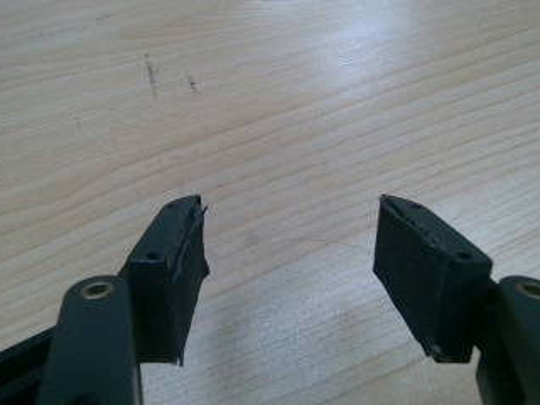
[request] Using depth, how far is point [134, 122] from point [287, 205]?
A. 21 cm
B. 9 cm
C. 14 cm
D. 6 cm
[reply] B
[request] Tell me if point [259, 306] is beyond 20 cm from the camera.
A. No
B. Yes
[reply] A
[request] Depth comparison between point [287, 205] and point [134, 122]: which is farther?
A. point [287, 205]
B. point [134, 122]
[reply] B
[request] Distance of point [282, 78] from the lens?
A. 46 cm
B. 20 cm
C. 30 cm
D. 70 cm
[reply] B
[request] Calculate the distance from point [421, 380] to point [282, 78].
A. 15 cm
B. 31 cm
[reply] A
